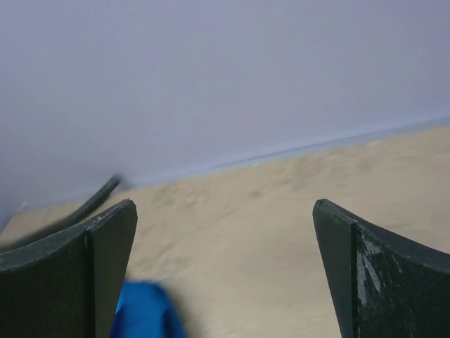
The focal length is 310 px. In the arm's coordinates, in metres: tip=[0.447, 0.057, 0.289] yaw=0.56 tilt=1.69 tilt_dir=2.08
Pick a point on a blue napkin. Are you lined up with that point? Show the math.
Blue napkin: pixel (146, 317)
Going straight down, the gripper lands: below the image
Gap right in the image ≈ -0.211 m
Gap up in the image ≈ 0.058 m
Image right, in the arm's axes = (cos(yaw), sin(yaw)) = (cos(0.56), sin(0.56)) = (0.847, 0.531)
Image up, in the arm's axes = (-sin(yaw), cos(yaw)) = (-0.531, 0.847)
Move = gap right × image right + gap up × image up = -0.211 × (0.847, 0.531) + 0.058 × (-0.531, 0.847) = (-0.210, -0.063) m
Target = tip + move = (0.447, 0.057) + (-0.210, -0.063) = (0.237, -0.006) m
Distance to move = √((-0.210)² + (-0.063)²) = 0.219 m
Lined up (within 0.02 m)? 0.219 ≥ 0.02, so no
